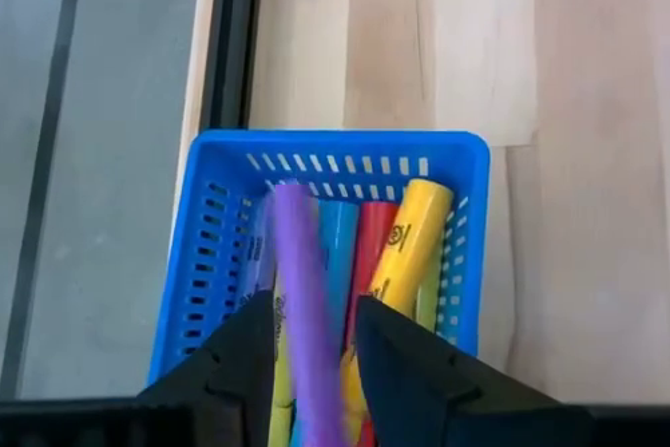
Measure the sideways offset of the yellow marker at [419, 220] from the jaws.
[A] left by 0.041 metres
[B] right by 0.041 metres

B

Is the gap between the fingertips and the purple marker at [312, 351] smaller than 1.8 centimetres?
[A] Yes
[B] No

B

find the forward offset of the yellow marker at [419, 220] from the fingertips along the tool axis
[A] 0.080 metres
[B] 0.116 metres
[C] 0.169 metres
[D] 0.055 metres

D

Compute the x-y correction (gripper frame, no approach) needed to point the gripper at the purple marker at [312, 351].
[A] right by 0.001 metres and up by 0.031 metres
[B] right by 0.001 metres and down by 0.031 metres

B

